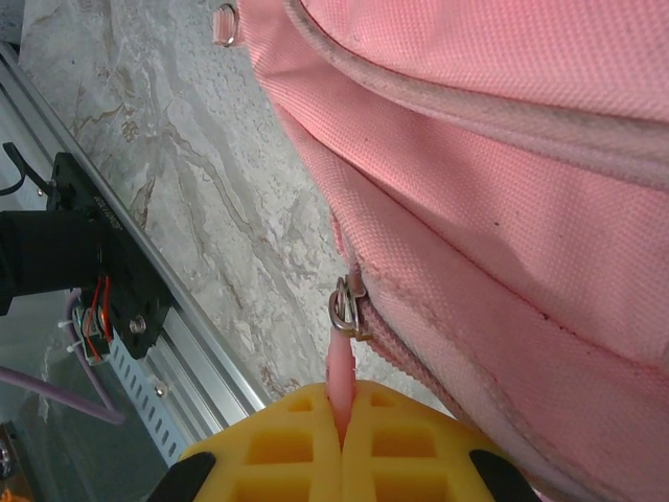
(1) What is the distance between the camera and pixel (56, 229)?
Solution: Approximately 0.293 m
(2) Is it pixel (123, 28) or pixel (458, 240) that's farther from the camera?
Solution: Pixel (123, 28)
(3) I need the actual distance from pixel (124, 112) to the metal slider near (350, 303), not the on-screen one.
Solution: Approximately 0.294 m
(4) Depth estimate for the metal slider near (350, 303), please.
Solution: Approximately 0.084 m
